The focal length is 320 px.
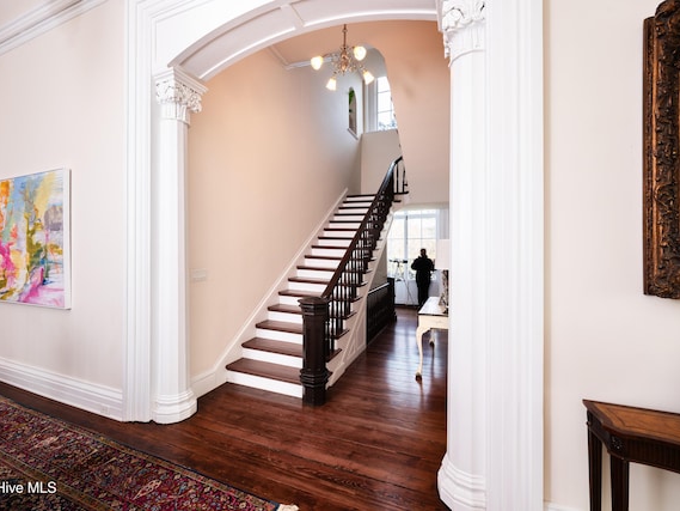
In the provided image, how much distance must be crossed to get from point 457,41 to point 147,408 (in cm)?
349

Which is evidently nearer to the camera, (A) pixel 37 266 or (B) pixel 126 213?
(B) pixel 126 213

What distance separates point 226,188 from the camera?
3.67 meters

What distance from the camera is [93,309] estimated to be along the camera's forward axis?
290cm

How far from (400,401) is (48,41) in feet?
17.0

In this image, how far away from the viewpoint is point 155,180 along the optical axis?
2.68m

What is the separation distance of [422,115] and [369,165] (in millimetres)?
4534

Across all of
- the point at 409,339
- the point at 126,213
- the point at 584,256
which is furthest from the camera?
the point at 409,339

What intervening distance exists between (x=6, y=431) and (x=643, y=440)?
13.5 feet

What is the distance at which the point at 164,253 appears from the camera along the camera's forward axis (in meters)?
2.69

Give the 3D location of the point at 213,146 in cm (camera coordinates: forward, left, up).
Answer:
(344, 140, 120)

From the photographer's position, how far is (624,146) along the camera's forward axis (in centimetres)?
154

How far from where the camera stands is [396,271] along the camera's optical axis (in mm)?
9137

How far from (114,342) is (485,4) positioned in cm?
367

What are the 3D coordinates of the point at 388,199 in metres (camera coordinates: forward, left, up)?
(6.45, -0.98, 1.14)

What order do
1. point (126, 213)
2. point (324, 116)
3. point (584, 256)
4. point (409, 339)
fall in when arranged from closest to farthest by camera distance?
point (584, 256), point (126, 213), point (409, 339), point (324, 116)

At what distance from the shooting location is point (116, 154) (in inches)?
108

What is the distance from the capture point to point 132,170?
2643mm

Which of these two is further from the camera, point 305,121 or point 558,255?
point 305,121

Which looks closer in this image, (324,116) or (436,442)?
(436,442)

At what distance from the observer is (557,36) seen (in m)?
1.63

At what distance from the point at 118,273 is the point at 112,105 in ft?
4.94

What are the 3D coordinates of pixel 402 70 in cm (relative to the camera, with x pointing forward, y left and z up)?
(419, -81, 243)
